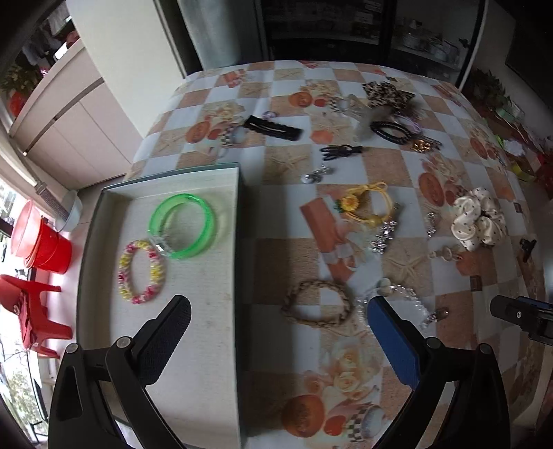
<question>What distance separates point [343, 169] from the camera in metres?</question>
<answer>0.240</answer>
<question>What distance separates point [147, 162] from the camera in metres?</question>
<answer>0.275</answer>
<question>What distance separates point [235, 345] from the camera in metres?</question>
<answer>0.150</answer>
<question>What distance separates point [204, 294] from the camera in metres?</question>
<answer>0.194</answer>
<question>What distance separates point [253, 278] from the camera in metres?</question>
<answer>0.201</answer>
<question>What distance separates point [227, 134] from the camera in metres?</question>
<answer>0.280</answer>
